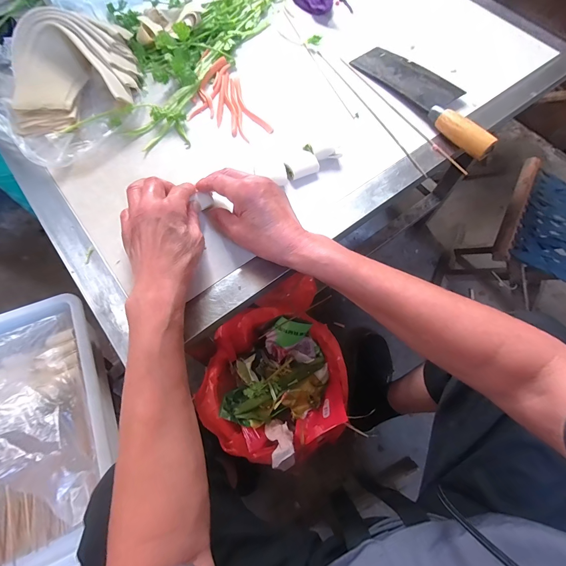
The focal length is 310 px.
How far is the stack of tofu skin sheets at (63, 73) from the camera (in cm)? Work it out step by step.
Edges: (13, 72), (139, 73)
True span ~ 17.1 cm
Apparent span = sqrt((139 - 13)**2 + (73 - 72)**2) = 126 px
Distance from the camera = focal length * true span / apparent span = 310 * 17.1 / 126 = 42.1 cm
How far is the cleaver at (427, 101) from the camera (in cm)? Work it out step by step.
Edges: (371, 50), (494, 145)
True span ~ 23.2 cm
Apparent span = sqrt((494 - 371)**2 + (145 - 50)**2) = 155 px
Distance from the camera = focal length * true span / apparent span = 310 * 23.2 / 155 = 46.4 cm
